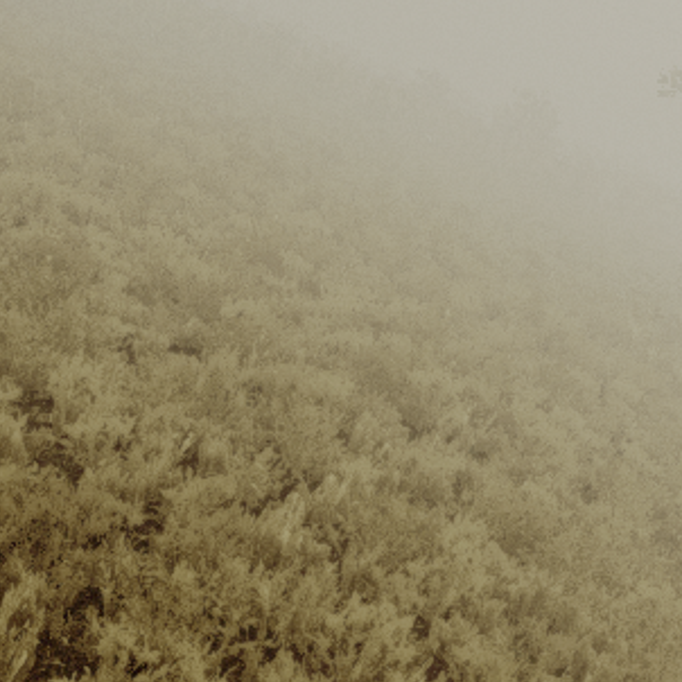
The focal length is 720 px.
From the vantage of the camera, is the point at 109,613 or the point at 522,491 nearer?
the point at 109,613

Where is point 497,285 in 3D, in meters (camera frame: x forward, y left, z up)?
(12.52, -2.83, 1.00)

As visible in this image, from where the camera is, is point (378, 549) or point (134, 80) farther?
point (134, 80)

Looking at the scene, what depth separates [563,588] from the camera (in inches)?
224

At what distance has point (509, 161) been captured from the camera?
27568 mm

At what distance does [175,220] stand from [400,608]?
23.5ft

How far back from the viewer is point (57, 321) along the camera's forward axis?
6.83m

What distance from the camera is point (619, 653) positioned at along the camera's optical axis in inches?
202

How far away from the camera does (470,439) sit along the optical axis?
7.59 metres

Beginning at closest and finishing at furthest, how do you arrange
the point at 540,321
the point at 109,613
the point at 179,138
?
the point at 109,613, the point at 540,321, the point at 179,138

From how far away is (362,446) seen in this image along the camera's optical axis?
698 centimetres

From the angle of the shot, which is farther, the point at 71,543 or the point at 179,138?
the point at 179,138

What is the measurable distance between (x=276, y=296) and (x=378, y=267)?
306 cm

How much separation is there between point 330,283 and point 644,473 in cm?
472

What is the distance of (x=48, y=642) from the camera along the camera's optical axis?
4.51 metres

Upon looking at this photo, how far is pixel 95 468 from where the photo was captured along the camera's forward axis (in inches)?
233

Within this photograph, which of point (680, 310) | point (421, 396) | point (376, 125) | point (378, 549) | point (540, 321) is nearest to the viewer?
point (378, 549)

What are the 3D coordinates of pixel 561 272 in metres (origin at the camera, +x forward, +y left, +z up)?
(15.36, -4.91, 1.54)

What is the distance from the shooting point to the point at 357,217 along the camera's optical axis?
40.9 ft

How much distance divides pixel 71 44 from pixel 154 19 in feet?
33.6

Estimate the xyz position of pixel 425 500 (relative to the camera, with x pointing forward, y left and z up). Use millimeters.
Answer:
(6761, -827, -1470)

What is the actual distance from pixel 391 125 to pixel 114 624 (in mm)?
25450

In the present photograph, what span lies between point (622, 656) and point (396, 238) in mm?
8774
